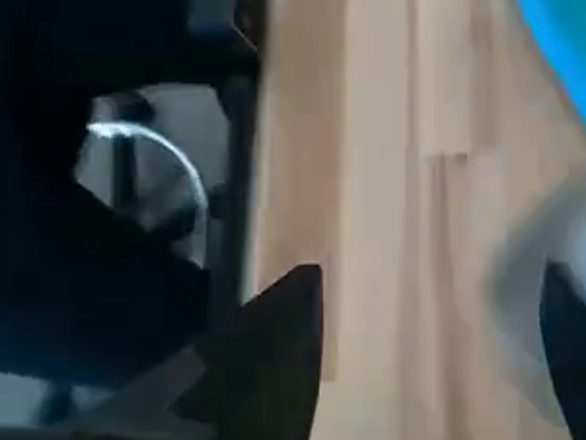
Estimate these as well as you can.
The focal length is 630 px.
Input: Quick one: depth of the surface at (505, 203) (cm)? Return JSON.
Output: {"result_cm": 31.3}
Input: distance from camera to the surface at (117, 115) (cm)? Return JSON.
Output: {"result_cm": 140.6}
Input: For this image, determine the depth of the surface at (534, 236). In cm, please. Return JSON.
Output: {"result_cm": 30.2}
